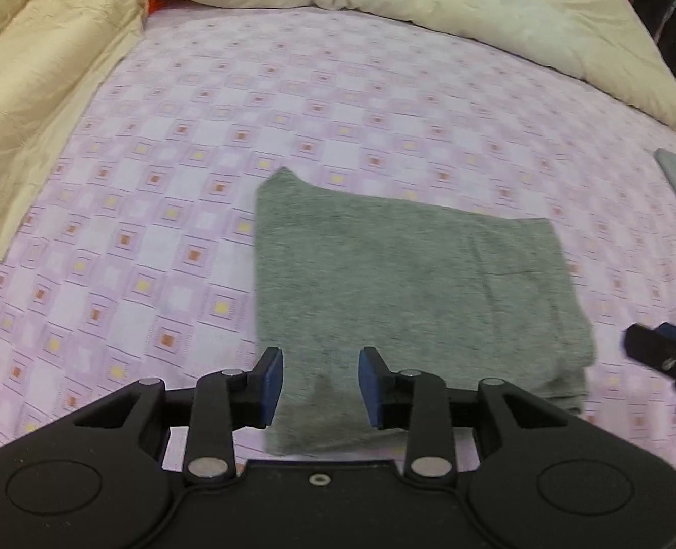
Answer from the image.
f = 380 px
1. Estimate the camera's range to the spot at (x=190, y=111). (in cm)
37.9
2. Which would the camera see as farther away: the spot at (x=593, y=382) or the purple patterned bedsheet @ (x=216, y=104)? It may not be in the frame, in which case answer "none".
purple patterned bedsheet @ (x=216, y=104)
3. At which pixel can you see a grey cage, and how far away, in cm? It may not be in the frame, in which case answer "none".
none
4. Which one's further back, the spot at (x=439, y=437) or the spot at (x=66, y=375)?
spot at (x=66, y=375)
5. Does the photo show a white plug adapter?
nope
